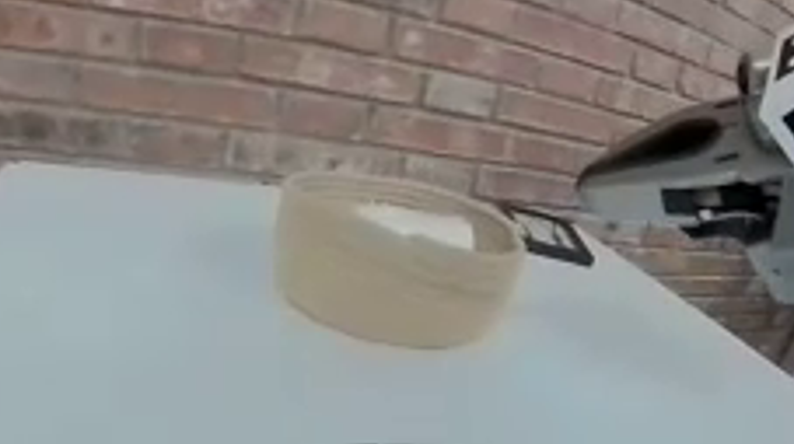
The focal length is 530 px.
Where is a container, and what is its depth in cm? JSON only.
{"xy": [393, 274], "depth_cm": 38.3}
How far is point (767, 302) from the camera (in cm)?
130.9
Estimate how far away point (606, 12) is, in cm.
76.7
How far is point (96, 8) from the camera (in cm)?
53.1
